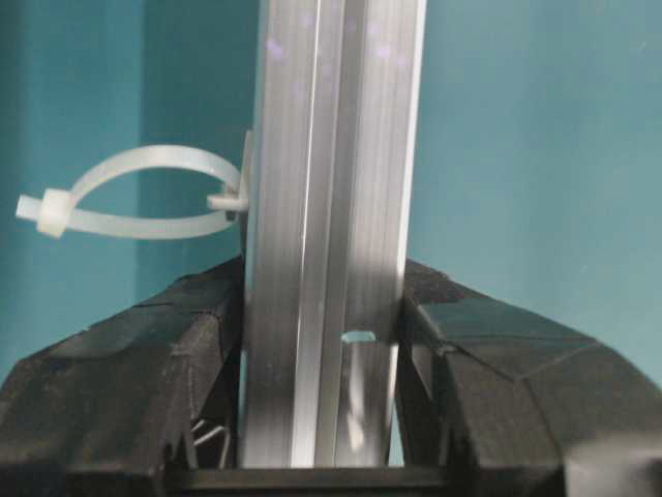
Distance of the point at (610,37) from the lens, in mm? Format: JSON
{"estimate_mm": 235}
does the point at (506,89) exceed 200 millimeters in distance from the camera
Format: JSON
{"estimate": true}
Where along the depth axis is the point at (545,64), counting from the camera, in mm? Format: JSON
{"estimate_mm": 237}
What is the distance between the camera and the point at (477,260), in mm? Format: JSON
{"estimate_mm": 253}
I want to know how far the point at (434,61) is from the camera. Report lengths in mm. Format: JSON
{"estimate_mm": 236}
